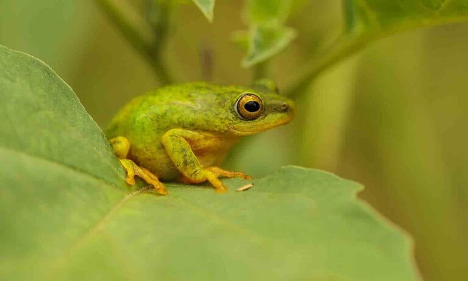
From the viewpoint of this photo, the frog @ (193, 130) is 12 centimetres away.
